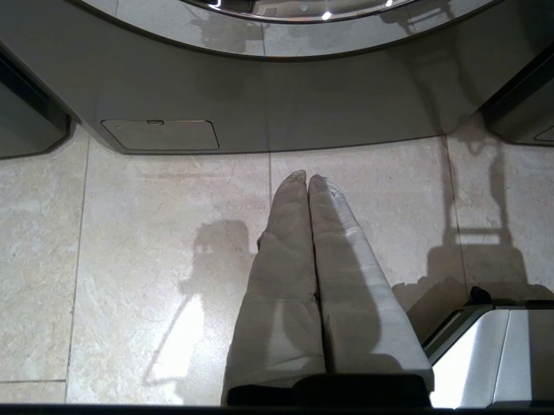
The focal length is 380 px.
Q: Along the viewing direction, how far away is the surface at (155, 266)? Report lengths in m. A rough figure will do. Leave out the unit.
A: 0.65
Q: Tell me which of the surface at (23, 268) and the surface at (346, 44) is more distant from the lens.
A: surface at (23, 268)
Q: Checking: how far is the surface at (23, 268) from the surface at (489, 153)? Report lengths in m. A rough figure will do. Leave out the unit.
A: 0.87
Q: How far off is the surface at (346, 44) from the surface at (186, 393)? Report lengths in m. A rough figure will do. Leave out the unit.
A: 0.56
Q: What's the z-distance of the surface at (46, 227) from the camera? Report lengths in m. A rough figure will do. Leave out the unit.
A: 0.66
Q: What's the range from the camera to the surface at (489, 153)? Report lengths in m. A rough figure will do. Leave out the unit.
A: 0.71
Q: Let me know the depth of the surface at (397, 249). Report lengths in m. A rough figure will do. Leave out the unit.
A: 0.67
Q: Can you estimate how far the surface at (155, 266) is from the surface at (46, 227)? Report lengths in m. A rough figure will do. Leave out the unit.
A: 0.21
